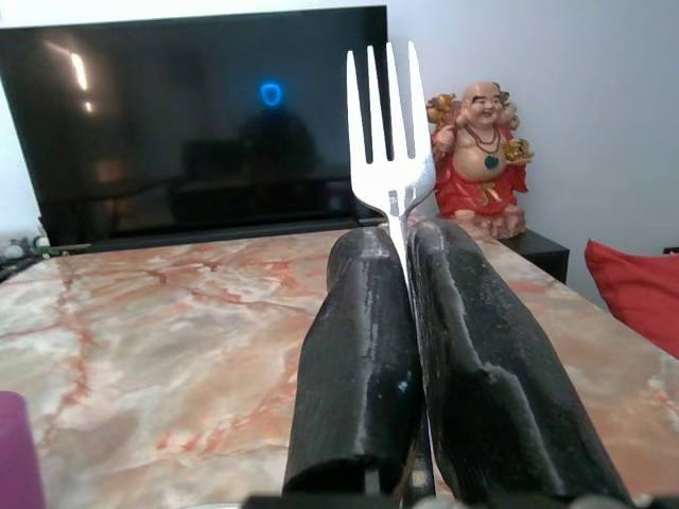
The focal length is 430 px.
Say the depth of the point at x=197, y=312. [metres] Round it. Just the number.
0.57

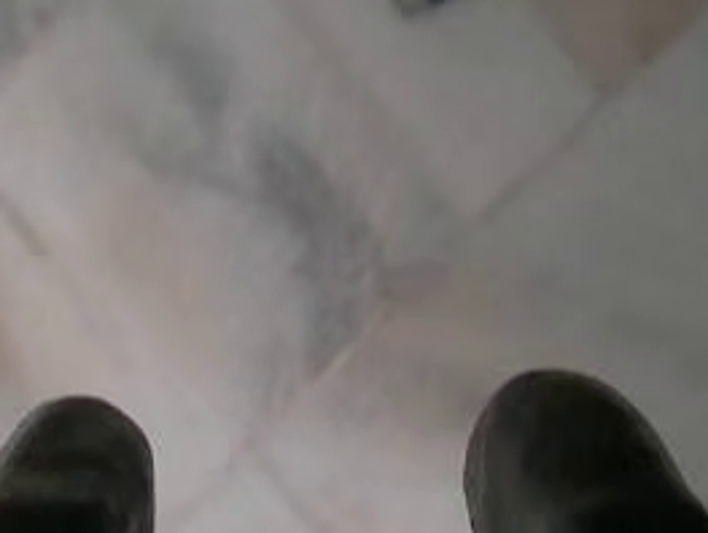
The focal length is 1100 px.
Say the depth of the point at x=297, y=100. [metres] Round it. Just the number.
0.72

